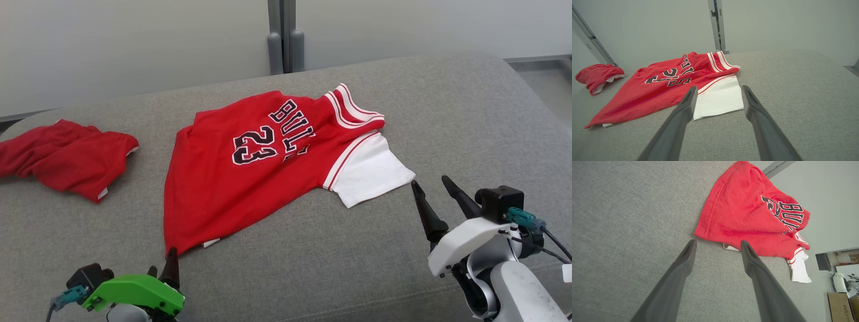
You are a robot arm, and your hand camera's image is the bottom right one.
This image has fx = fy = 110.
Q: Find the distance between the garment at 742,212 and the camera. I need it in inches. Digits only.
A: 8.4
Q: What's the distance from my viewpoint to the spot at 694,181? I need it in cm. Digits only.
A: 18.3
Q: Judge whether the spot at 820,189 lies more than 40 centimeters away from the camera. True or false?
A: true
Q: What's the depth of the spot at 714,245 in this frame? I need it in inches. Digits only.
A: 6.9
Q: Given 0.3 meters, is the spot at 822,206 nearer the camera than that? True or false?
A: false
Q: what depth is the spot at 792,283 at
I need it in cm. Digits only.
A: 29.8
